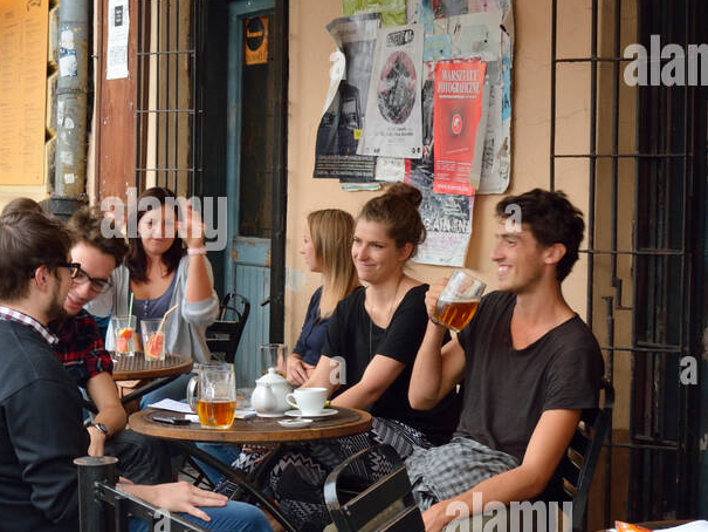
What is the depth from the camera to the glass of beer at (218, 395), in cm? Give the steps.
Edges: (215, 362), (215, 428)
Physical size parallel to the image plane ≈ 20.5 cm
Apparent size = 428 - 362 = 66 px
Focal length ≈ 1470 px
Distance = focal length × physical size / apparent size = 1470 × 20.5 / 66 = 456.6 cm
